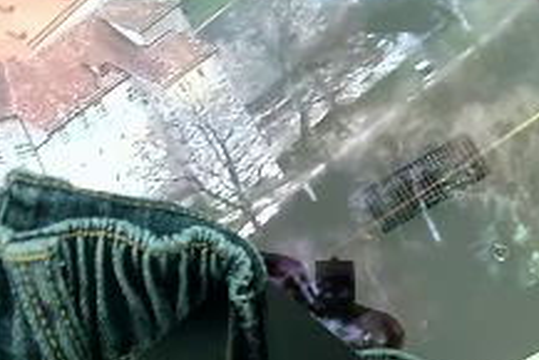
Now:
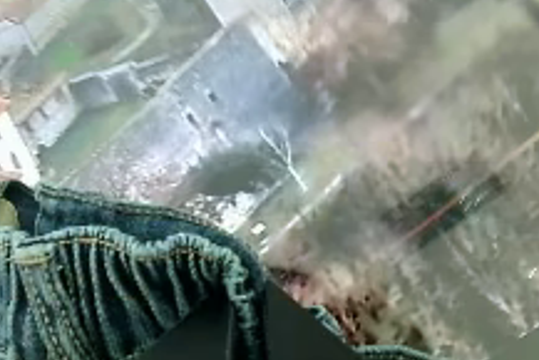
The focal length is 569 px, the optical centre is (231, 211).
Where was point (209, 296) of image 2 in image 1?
on the gripper
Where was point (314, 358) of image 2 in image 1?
on the gripper
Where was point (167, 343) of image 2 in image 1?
on the gripper
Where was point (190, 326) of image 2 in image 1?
on the gripper
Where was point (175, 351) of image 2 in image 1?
on the gripper
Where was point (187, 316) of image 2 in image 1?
on the gripper
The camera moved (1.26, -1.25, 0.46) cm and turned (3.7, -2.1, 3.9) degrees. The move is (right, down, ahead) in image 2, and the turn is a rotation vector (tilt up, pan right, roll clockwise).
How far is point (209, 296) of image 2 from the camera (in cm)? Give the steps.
Same point in image 1: it moves with the camera, so can't triangulate
Estimated depth ≈ 13.9 cm
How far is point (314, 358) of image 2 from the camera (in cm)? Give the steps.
Same point in image 1: it moves with the camera, so can't triangulate
Estimated depth ≈ 10.9 cm
